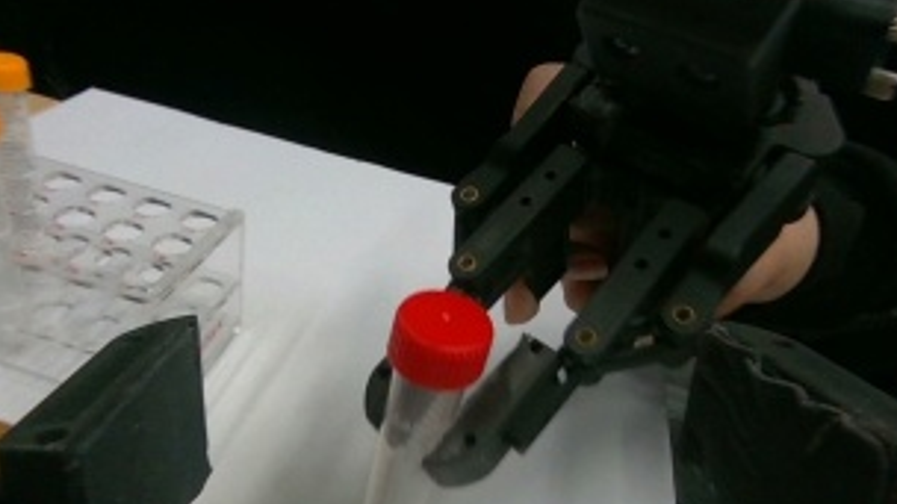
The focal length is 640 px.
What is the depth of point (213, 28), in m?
1.09
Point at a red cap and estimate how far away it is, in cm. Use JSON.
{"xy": [441, 331], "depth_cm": 13.2}
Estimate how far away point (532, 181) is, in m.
0.18
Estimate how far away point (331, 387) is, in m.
0.33
